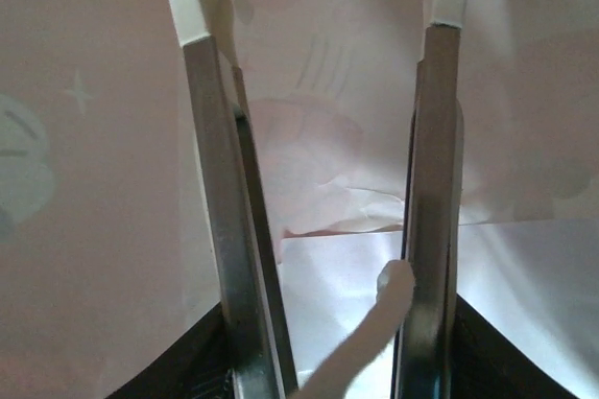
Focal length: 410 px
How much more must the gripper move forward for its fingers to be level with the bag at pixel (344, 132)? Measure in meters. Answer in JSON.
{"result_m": 0.097}

